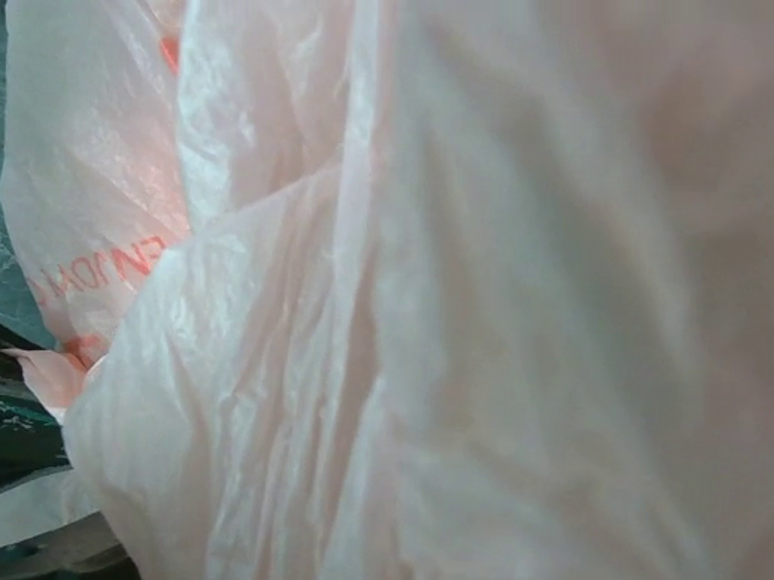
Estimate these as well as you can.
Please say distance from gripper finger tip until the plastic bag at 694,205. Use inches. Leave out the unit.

3

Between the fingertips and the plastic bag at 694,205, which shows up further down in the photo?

the fingertips

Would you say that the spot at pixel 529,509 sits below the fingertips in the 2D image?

yes

